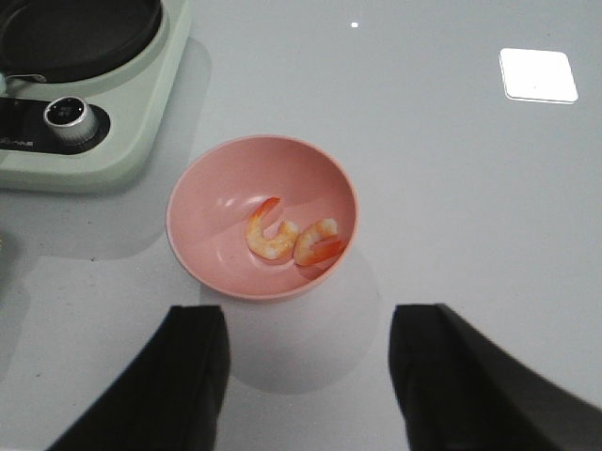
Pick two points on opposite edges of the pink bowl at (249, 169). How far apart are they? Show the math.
Real size ≈ 13.3 cm
Opposite edges: (166, 218), (356, 218)
Apparent size = 356 − 166 = 190 px
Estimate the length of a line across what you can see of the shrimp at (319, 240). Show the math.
Real size ≈ 3.7 cm
Opposite edges: (294, 251), (337, 234)
Apparent size = √((337 − 294)² + (251 − 234)²) = 46 px
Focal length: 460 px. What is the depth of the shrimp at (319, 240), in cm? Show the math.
Depth = focal length × real size ÷ apparent size = 460 × 3.7 ÷ 46 = 37.0 cm
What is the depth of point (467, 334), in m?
0.095
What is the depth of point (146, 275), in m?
0.366
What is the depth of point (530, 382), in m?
0.079
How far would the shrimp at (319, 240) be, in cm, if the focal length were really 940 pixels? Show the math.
Depth = focal length × real size ÷ apparent size = 940 × 3.7 ÷ 46 = 75.6 cm
